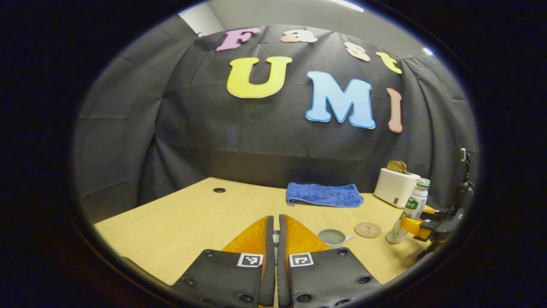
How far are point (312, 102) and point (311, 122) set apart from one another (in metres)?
0.12

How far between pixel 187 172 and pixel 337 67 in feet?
3.75

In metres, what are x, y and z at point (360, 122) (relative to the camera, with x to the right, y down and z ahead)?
(0.450, -0.197, 0.575)

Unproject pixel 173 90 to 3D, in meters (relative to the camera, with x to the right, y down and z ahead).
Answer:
(-0.657, -0.490, 0.603)

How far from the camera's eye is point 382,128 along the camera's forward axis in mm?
563

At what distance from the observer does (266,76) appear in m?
0.61

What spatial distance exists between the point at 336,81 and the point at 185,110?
34.31 inches

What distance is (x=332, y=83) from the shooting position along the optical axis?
0.58 metres

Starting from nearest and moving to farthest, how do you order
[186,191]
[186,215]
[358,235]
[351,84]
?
[358,235]
[186,215]
[186,191]
[351,84]

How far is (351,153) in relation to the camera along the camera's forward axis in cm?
60.5

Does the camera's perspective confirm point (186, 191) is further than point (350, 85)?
No

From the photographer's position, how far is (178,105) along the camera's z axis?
610 mm

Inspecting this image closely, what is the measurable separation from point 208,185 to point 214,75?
0.71 m

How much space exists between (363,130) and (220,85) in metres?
0.81

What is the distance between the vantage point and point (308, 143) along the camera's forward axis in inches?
24.82

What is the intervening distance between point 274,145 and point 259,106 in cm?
23.7

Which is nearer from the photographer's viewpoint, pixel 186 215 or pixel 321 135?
pixel 186 215

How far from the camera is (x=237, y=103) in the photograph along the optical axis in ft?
2.06

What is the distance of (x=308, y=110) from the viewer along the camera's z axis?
2.022 ft

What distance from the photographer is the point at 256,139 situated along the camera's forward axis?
0.65 meters

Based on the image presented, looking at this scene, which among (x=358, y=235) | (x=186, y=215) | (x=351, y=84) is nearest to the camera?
(x=358, y=235)

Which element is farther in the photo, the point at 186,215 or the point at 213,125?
the point at 213,125

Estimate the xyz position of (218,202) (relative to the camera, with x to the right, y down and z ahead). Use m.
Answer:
(-0.212, 0.200, 0.457)
